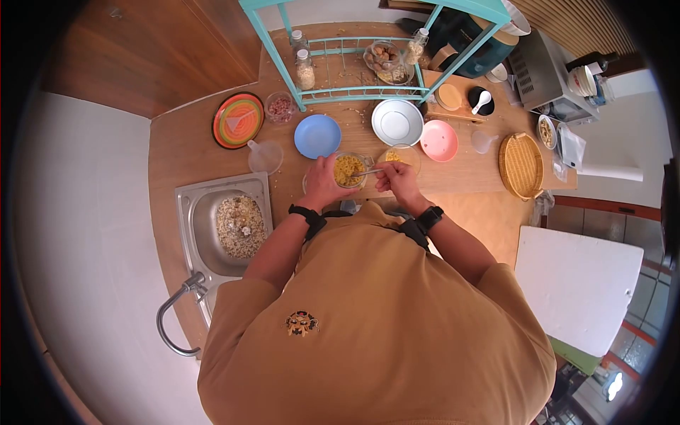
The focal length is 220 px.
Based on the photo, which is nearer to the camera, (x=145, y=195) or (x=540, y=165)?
(x=145, y=195)

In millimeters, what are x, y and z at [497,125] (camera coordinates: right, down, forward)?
(624, -364, 693)

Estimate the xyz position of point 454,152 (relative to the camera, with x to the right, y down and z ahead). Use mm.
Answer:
(374, -213, 676)

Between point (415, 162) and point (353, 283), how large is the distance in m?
0.523

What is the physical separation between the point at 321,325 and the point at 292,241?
0.895 ft

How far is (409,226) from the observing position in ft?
1.468

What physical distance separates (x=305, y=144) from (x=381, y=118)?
0.827ft

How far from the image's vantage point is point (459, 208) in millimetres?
1622

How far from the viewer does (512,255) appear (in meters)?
1.773

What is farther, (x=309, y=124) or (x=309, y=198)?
(x=309, y=124)

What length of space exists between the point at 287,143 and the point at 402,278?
56.4 centimetres

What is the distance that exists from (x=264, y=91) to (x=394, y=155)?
506 millimetres

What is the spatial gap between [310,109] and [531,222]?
2.476 metres

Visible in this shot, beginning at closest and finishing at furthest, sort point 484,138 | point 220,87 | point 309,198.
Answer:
point 309,198 < point 220,87 < point 484,138

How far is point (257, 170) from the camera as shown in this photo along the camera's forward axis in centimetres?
65.1

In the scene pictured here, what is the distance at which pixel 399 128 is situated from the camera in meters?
0.649

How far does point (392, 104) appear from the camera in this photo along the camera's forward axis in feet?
2.009

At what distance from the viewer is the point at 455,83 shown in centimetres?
62.7

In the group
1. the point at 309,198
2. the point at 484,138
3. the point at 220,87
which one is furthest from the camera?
the point at 484,138

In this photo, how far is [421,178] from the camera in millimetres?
685

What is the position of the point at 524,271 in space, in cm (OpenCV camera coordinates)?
(184.6, 59.7, 165.3)

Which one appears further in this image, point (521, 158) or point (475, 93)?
point (521, 158)

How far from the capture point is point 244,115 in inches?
24.94
